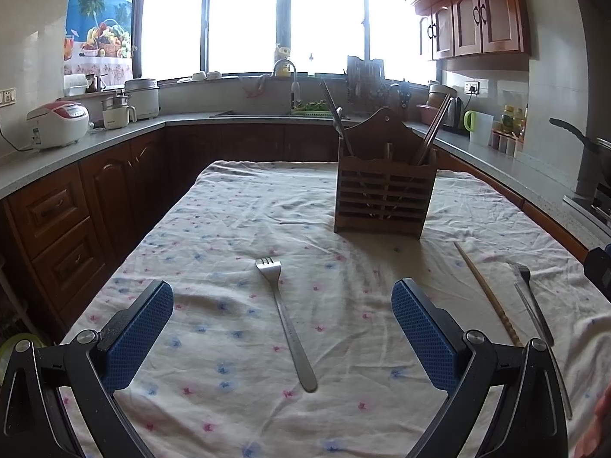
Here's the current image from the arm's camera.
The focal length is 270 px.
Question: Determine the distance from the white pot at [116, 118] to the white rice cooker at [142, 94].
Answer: 0.399 metres

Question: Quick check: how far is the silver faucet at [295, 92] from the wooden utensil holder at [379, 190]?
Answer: 1.515 metres

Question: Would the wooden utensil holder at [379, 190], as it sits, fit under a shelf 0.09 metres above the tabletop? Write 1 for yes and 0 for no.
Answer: 0

